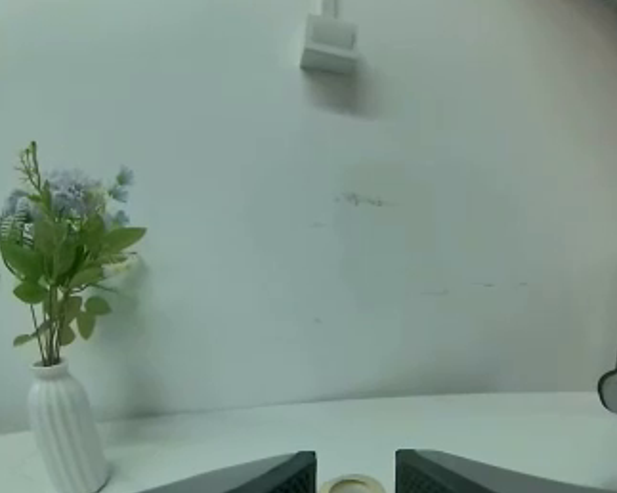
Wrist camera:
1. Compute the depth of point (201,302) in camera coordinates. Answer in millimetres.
Somewhere near 386 mm.
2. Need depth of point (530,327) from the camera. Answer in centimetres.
Estimated at 49.3 cm.
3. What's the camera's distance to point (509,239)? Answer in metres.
It's about 0.503 m away.
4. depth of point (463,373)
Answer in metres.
It's 0.447 m away.
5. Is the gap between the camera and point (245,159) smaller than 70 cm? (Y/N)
Y
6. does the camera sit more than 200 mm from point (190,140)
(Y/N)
Y
